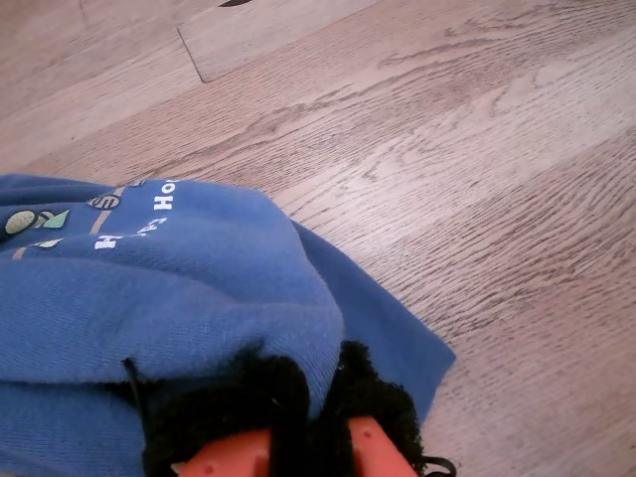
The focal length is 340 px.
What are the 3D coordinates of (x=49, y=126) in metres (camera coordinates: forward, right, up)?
(0.310, -0.221, 0.102)

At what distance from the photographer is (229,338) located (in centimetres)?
10.9

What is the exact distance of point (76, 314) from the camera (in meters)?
0.129

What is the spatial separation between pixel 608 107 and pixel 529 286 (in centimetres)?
15.1

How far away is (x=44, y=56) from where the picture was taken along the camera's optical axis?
342 mm

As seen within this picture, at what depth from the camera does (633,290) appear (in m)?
0.193

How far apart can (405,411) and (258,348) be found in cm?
4.4

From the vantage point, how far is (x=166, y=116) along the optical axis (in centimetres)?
29.4

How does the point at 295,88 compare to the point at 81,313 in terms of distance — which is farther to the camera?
the point at 295,88

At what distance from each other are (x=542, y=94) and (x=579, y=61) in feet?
0.151

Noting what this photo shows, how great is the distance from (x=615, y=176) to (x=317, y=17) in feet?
0.860

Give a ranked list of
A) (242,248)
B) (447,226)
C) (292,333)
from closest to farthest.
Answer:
(292,333) → (242,248) → (447,226)

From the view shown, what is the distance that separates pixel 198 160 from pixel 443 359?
22.3cm

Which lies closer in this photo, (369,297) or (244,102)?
(369,297)

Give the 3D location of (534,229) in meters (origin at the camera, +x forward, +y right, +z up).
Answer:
(0.214, 0.155, 0.005)

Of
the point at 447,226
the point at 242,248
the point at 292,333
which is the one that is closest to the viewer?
the point at 292,333

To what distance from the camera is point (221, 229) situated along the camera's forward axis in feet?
0.536

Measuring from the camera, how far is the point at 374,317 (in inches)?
7.95

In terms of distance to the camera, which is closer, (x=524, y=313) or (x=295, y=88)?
(x=524, y=313)

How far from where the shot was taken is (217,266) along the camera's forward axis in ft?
0.461

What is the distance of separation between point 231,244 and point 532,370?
179mm

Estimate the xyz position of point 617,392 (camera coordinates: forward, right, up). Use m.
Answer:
(0.176, 0.176, -0.083)

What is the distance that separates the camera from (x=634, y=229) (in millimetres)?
204
